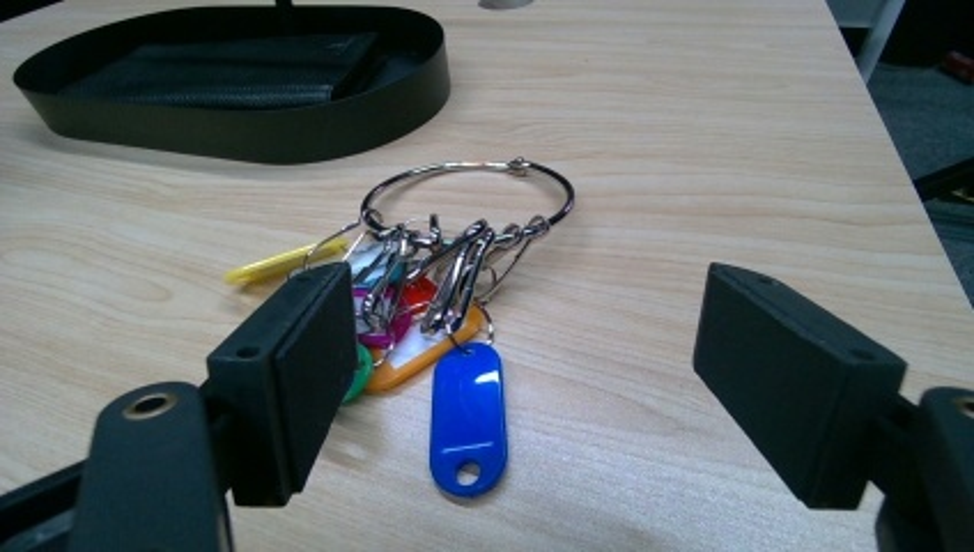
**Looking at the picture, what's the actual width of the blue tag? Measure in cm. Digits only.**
2.0

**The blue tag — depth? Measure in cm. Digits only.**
13.8

